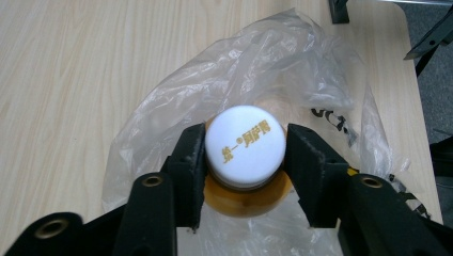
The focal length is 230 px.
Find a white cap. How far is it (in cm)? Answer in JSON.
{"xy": [244, 141], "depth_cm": 8.9}
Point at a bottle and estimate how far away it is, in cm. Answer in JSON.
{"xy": [247, 184], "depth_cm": 8.5}
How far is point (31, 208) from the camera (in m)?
0.240
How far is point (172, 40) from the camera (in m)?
0.294
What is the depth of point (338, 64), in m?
0.226
